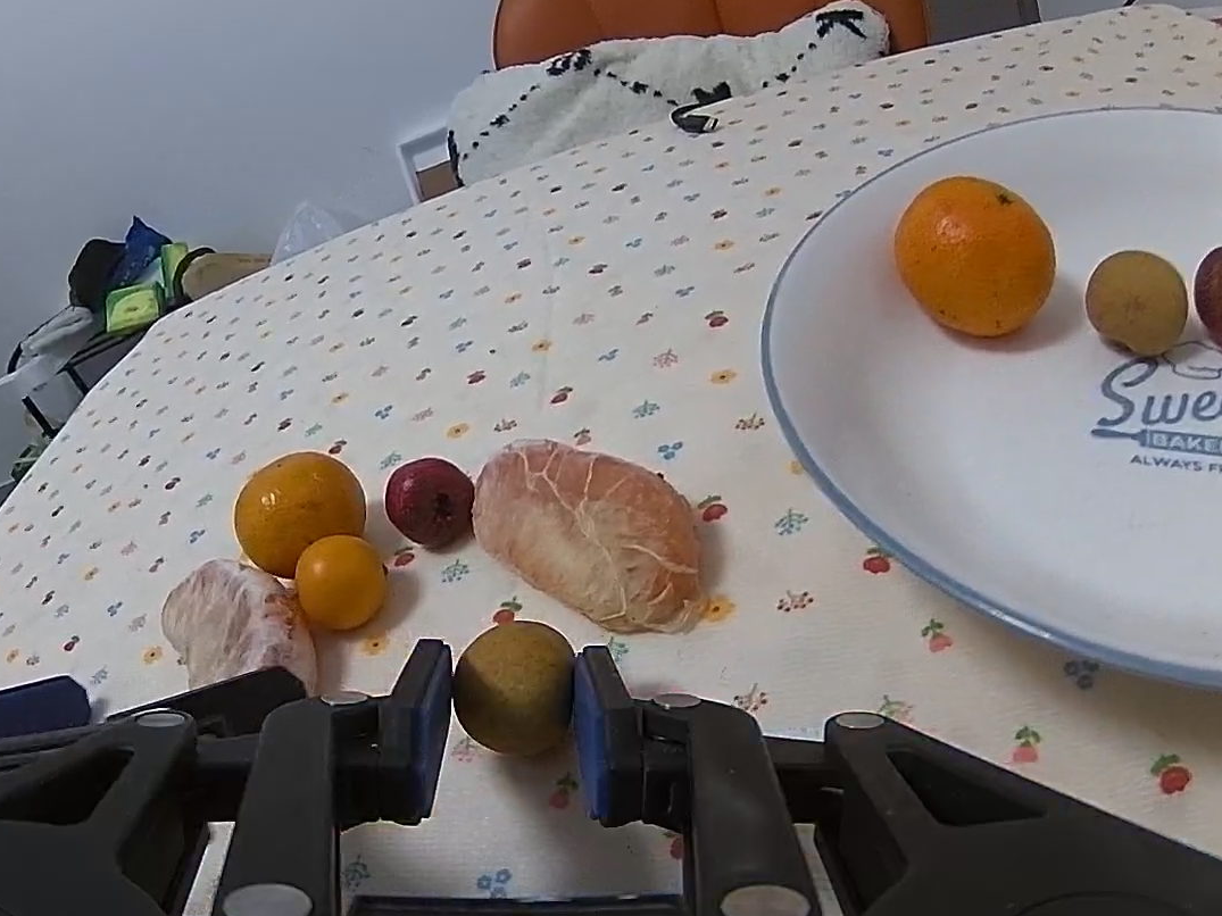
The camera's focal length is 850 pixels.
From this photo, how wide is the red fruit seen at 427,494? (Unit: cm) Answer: 2.4 centimetres
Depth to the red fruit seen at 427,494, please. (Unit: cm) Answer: 22.7 centimetres
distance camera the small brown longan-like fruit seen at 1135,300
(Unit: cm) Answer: 16.2 centimetres
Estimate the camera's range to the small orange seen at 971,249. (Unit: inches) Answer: 7.1 inches
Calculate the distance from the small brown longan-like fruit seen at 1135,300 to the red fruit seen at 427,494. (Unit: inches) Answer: 7.5 inches
